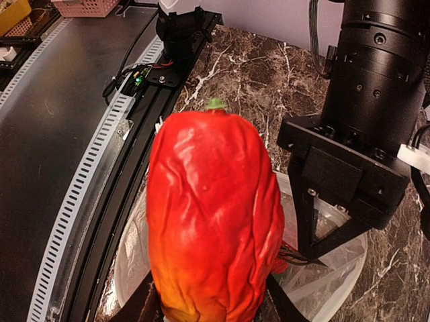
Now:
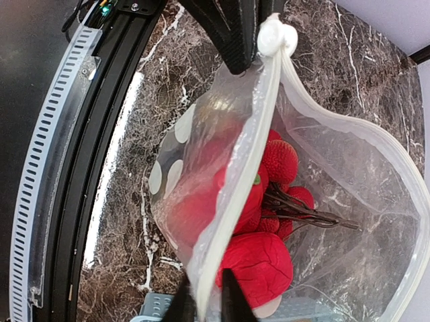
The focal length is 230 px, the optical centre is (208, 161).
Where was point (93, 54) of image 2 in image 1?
[127, 118]
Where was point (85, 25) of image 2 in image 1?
[121, 92]
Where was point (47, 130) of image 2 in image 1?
[85, 176]
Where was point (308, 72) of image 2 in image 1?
hidden
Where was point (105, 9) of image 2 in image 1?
[137, 80]
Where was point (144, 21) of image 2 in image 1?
[170, 91]
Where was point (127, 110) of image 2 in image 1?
hidden
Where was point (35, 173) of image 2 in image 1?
[71, 210]
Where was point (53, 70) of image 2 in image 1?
[93, 127]
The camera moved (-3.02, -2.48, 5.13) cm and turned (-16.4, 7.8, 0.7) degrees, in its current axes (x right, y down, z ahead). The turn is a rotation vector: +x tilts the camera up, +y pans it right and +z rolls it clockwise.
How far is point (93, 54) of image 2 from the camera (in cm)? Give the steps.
In image 1: (127, 118)
Lens distortion: too large to triangulate
Depth ≈ 30.1 cm
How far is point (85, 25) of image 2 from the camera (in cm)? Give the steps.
In image 1: (121, 92)
Lens distortion: too large to triangulate
Depth ≈ 30.4 cm
